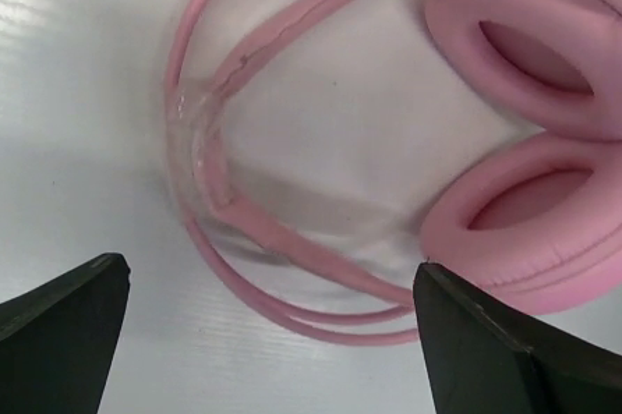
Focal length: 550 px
Need to move the gripper toward the headphones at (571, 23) — which way sideways should it go?
=> Right.
gripper needs to line up with the earcup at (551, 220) — move left or right?
=> Right.
In the image, going from the earcup to the headphones, is the direction up or down?
=> Up.
So if the arm pushes the gripper 2 cm forward, do the fingertips end up past the earcup or not?
=> No.
